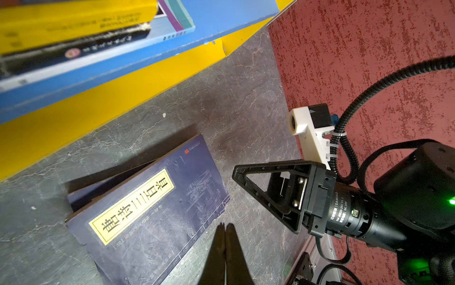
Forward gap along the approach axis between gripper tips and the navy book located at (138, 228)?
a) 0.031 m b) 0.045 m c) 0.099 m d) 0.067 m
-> d)
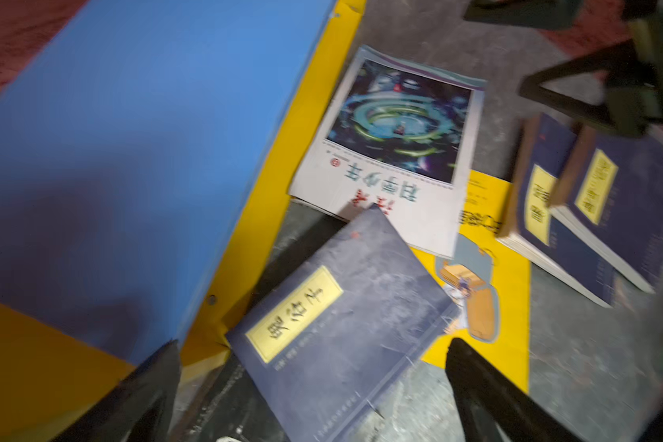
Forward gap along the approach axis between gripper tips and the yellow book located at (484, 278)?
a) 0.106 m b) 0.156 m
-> b)
